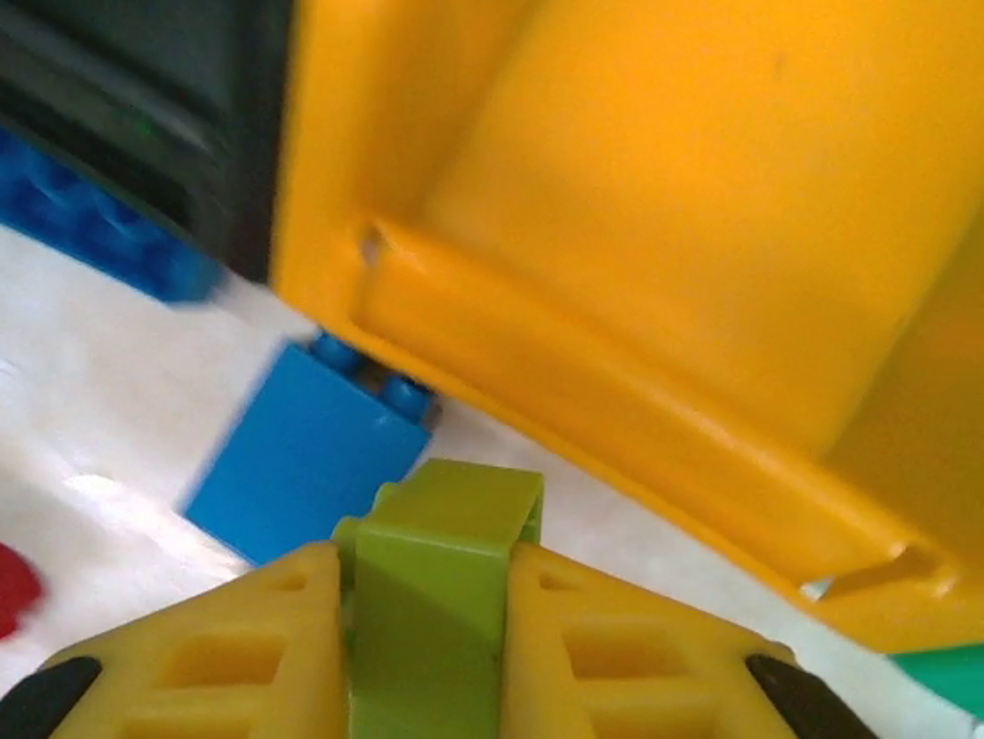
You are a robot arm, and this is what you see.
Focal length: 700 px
> the 3d offset from hand to the orange bin @ (646, 152) in hand frame
Measure in inches. Round it.
right: 2 inches; up: 2 inches; forward: 3 inches
> Is the blue brick @ (312, 456) to the gripper's left or to its right?
left
